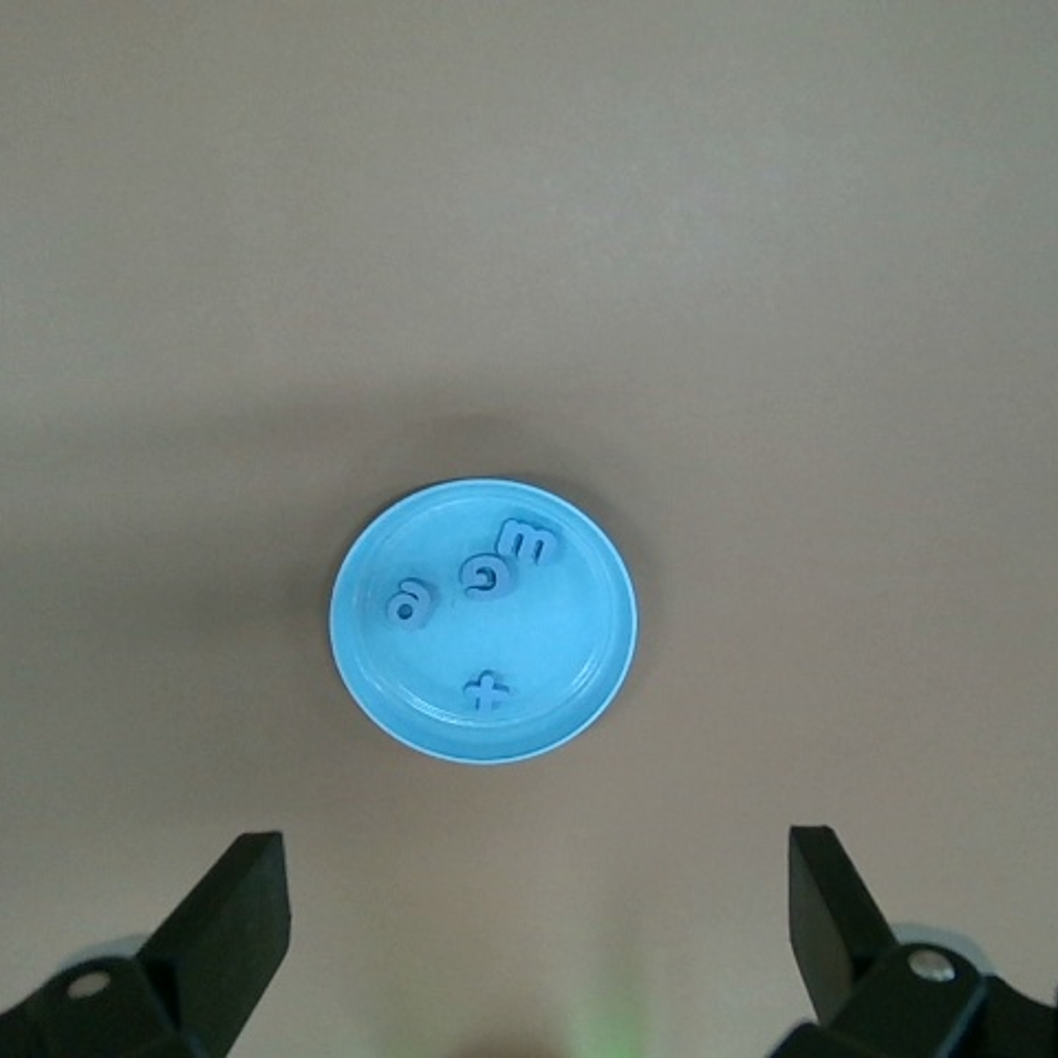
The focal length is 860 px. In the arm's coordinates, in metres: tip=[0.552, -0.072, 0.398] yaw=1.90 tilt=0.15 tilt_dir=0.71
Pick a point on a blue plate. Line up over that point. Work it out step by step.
Blue plate: at (483, 611)
Going straight down, the gripper lands at: (533, 466)
Offset right in the image ≈ -0.036 m
Offset up in the image ≈ -0.096 m
Image right, in the arm's axes = (cos(yaw), sin(yaw)) = (cos(1.90), sin(1.90)) = (-0.323, 0.946)
Image up, in the arm's axes = (-sin(yaw), cos(yaw)) = (-0.946, -0.323)
Move = offset right × image right + offset up × image up = -0.036 × (-0.323, 0.946) + (-0.096) × (-0.946, -0.323) = (0.102, -0.003) m
Goal = tip + move = (0.552, -0.072) + (0.102, -0.003) = (0.654, -0.075) m
Length of the move = √(0.102² + (-0.003)²) = 0.102 m
Lined up to begin with (within 0.02 m)? 0.102 ≥ 0.02, so no
